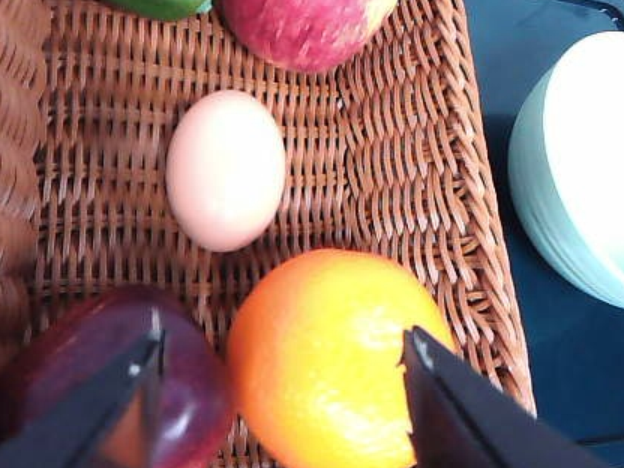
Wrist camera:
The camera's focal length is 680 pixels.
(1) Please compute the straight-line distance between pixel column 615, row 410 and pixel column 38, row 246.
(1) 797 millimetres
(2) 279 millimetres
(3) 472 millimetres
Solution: 2
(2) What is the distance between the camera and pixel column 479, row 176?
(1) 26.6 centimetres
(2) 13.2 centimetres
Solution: 1
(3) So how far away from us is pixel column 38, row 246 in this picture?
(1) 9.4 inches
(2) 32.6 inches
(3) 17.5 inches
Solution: 1
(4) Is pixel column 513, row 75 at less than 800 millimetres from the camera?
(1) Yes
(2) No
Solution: 1
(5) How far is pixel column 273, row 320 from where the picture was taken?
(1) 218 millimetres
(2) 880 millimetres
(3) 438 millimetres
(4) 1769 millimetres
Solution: 1
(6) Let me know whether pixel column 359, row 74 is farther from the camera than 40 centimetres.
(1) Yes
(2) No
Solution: 2
